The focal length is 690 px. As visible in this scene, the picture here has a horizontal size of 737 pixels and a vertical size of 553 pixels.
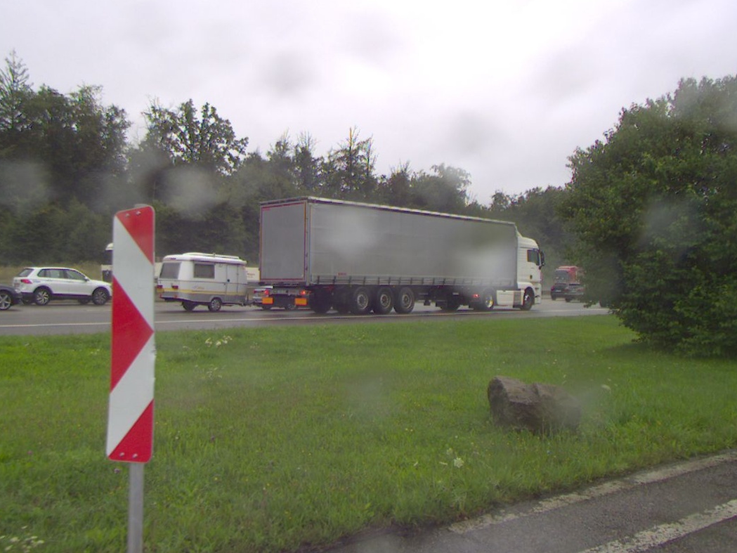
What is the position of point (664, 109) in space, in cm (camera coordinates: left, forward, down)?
(-555, 1385, -303)

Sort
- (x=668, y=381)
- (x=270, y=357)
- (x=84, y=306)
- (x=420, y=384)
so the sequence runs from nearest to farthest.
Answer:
(x=84, y=306)
(x=420, y=384)
(x=668, y=381)
(x=270, y=357)

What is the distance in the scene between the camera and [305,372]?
30.3 feet

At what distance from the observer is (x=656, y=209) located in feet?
44.0

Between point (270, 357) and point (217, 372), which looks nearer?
point (217, 372)

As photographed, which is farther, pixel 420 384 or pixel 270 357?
pixel 270 357

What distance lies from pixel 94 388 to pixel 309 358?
3.92 meters

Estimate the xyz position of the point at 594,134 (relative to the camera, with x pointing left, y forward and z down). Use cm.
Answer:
(-471, 1528, -289)

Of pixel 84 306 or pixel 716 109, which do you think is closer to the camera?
pixel 84 306

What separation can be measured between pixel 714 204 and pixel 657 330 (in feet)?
8.27

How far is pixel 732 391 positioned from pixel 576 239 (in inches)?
279

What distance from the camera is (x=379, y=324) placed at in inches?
723

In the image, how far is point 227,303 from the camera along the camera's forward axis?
24.4m

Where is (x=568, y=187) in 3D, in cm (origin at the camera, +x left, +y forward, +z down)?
(-416, 1521, -181)

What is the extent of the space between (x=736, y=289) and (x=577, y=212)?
3.08 metres

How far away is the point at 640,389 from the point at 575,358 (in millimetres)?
3103

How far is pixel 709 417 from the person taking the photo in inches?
278

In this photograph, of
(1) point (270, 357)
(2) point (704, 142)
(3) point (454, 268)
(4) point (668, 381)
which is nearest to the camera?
(4) point (668, 381)

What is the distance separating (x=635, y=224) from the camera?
13.6 m

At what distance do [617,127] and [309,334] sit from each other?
7.37 meters

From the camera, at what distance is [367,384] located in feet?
27.3

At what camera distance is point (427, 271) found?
2900cm

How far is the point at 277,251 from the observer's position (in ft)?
76.9
